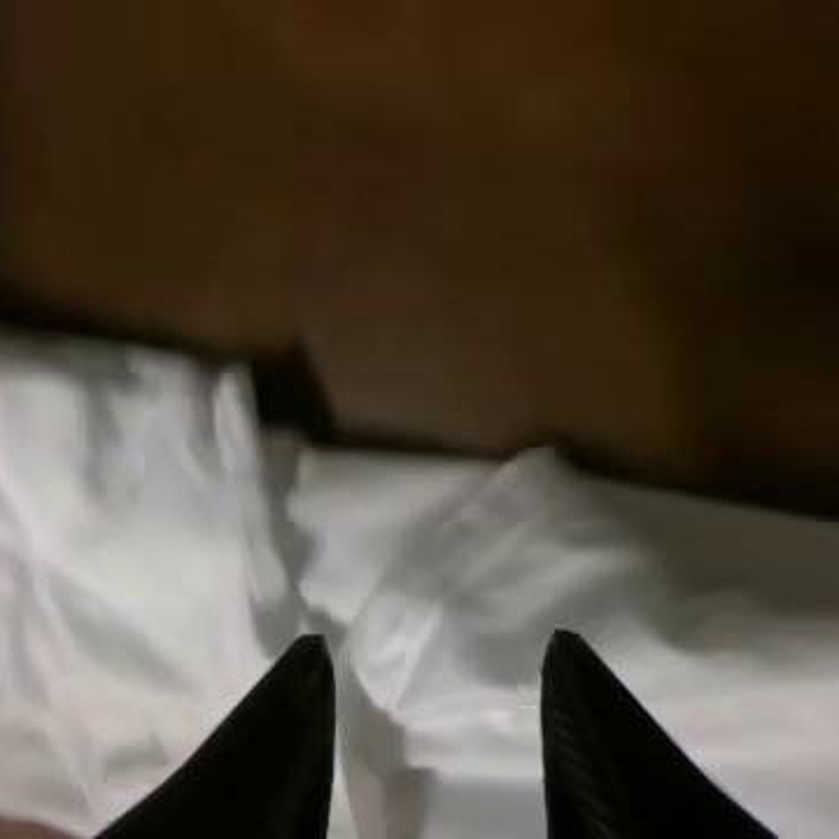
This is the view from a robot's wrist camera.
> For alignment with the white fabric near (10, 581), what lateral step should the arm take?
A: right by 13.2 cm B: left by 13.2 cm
B
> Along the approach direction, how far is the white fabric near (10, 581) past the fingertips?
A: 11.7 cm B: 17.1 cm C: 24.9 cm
A
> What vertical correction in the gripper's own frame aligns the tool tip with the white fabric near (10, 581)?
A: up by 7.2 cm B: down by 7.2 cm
B
